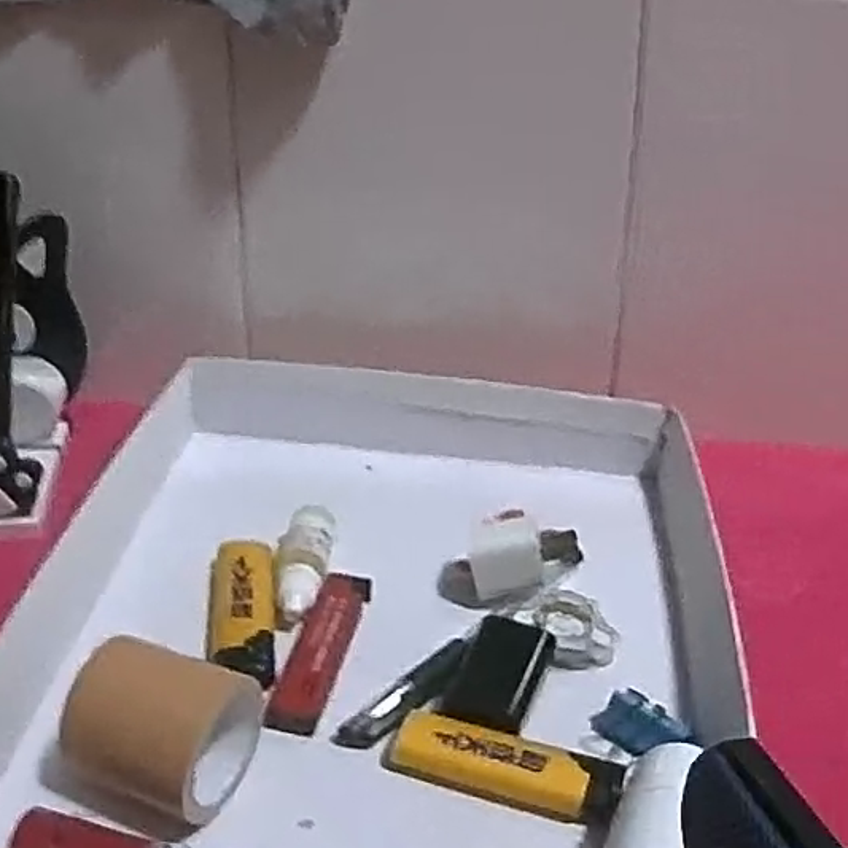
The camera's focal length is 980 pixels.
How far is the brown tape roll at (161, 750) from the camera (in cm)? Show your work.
Physical span: about 4.9 cm
Opposite edges: (128, 794), (192, 655)
Span in pixels = sqrt((192 - 128)^2 + (794 - 655)^2) = 153 px
Depth = focal length * physical span / span in pixels = 980 * 4.9 / 153 = 31.4 cm
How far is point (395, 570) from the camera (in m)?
0.42
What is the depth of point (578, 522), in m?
0.45
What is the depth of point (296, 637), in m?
0.39
